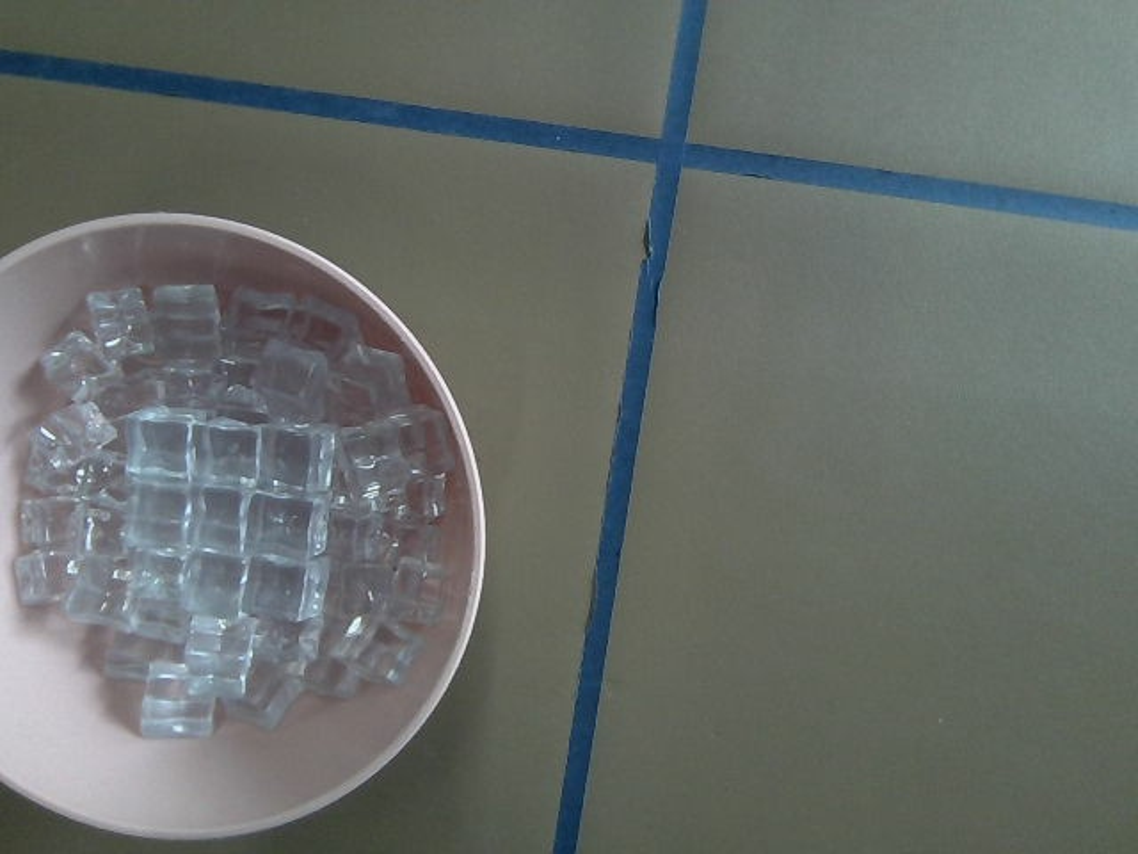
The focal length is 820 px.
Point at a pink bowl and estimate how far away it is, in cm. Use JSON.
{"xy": [73, 751], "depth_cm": 29.2}
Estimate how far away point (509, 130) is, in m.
0.344
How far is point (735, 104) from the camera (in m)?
0.341
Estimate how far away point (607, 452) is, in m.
0.352
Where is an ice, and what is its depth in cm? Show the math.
Pixel: (120, 319)
Endpoints: (113, 291), (129, 355)
Span in the image = √((129 - 113)² + (355 - 291)²) = 66 px
Real span ≈ 2.4 cm
Distance = focal length · real span / span in the image = 820 · 2.4 / 66 = 29.8 cm
